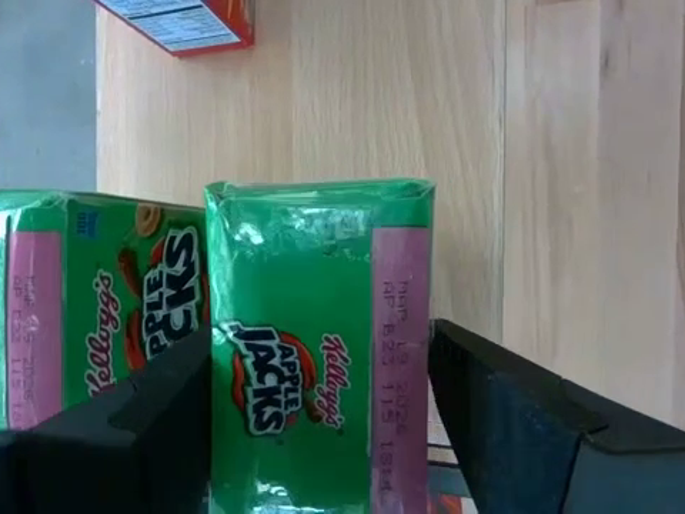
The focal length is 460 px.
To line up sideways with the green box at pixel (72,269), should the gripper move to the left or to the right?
Left
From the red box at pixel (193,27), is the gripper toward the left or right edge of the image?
Right
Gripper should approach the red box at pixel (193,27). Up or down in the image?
Up
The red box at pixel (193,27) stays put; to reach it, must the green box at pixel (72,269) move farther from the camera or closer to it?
Farther
